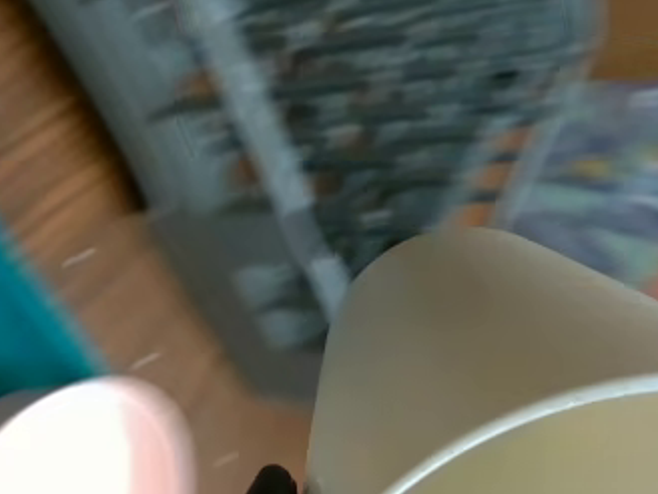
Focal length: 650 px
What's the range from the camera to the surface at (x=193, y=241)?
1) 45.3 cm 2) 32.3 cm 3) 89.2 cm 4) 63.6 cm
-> 2)
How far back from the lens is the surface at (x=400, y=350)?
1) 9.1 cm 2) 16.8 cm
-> 1)
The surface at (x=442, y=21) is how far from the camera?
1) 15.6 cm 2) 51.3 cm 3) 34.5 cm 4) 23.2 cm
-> 2)
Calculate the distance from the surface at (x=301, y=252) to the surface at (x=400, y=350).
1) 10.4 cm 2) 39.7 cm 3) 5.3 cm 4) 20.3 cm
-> 4)
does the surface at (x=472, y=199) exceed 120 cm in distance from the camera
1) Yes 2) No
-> 2)
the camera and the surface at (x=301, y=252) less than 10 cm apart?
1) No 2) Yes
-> 1)
